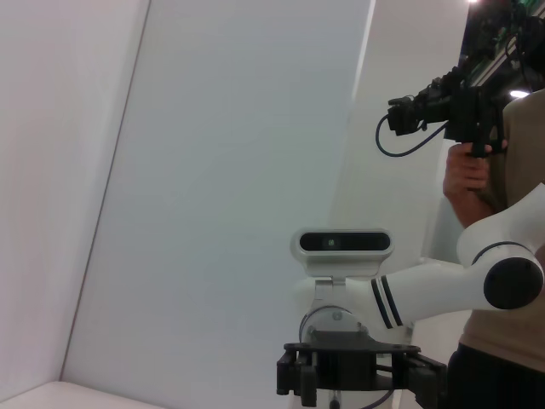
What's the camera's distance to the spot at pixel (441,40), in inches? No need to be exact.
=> 76
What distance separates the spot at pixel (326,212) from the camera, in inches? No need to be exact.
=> 33
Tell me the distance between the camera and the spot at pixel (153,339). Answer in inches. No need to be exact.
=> 34
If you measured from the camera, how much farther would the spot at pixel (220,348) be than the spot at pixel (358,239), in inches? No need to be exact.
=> 11
